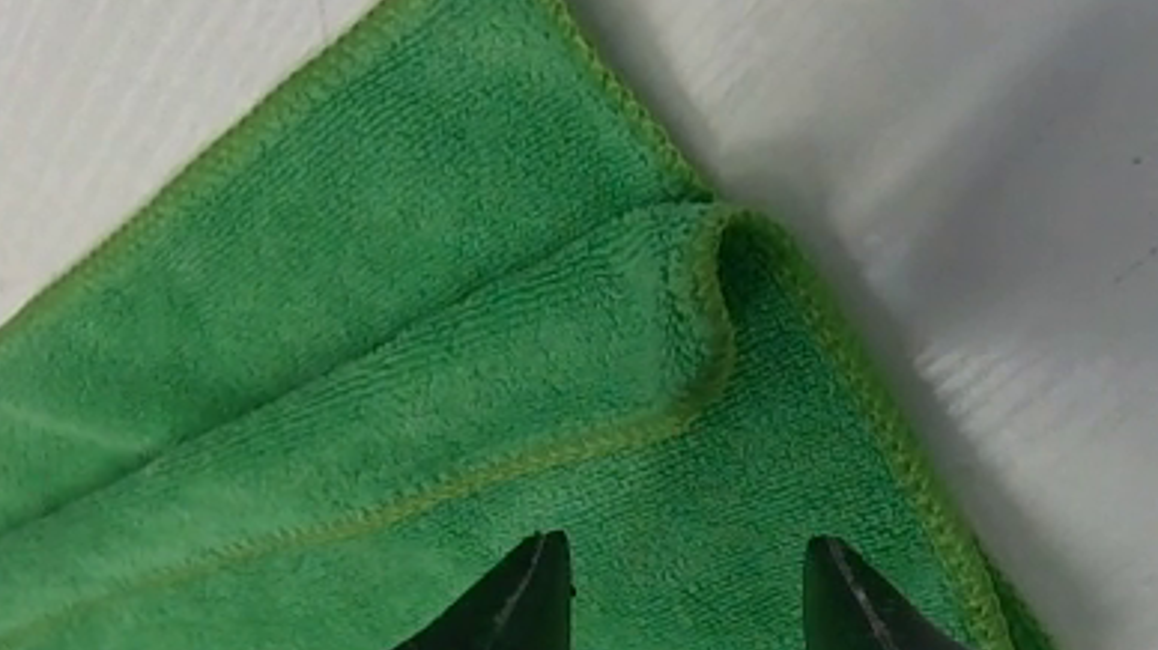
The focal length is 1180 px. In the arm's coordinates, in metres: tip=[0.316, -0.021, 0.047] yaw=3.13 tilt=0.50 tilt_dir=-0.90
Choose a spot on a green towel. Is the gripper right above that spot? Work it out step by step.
Green towel: at (443, 314)
Where the gripper would land: (763, 433)
Gap right in the picture ≈ -0.054 m
Gap up in the picture ≈ 0.012 m
Picture right, in the arm's axes = (cos(yaw), sin(yaw)) = (cos(3.13), sin(3.13)) = (-1.000, 0.012)
Picture up, in the arm's axes = (-sin(yaw), cos(yaw)) = (-0.012, -1.000)
Move = gap right · picture right + gap up · picture up = -0.054 · (-1.000, 0.012) + 0.012 · (-0.012, -1.000) = (0.054, -0.013) m
Goal = tip + move = (0.316, -0.021) + (0.054, -0.013) = (0.370, -0.034) m
Distance to move = √(0.054² + (-0.013)²) = 0.056 m
Lined up (within 0.02 m)? 0.056 ≥ 0.02, so no
